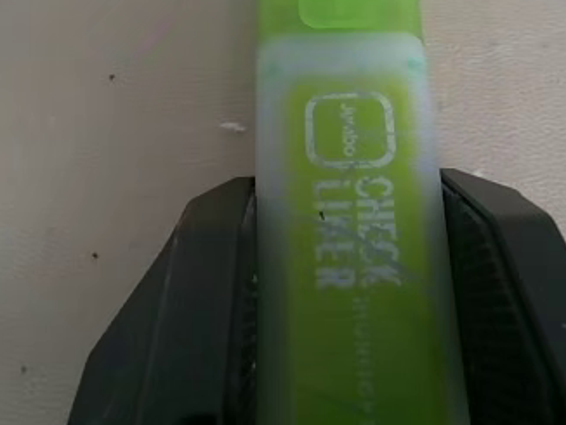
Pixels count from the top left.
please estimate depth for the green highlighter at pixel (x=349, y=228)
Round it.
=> 0.08m
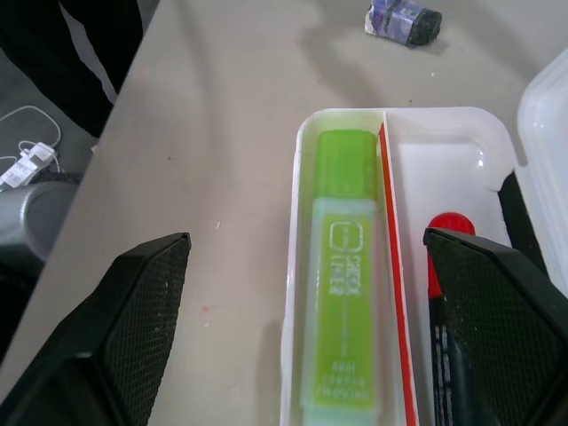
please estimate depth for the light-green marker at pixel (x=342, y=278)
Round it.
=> 0.13m
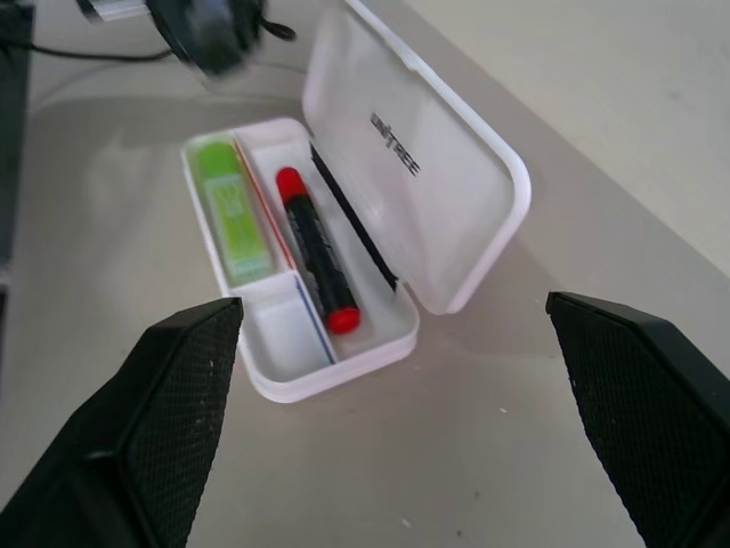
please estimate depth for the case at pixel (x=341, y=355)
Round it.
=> 0.22m
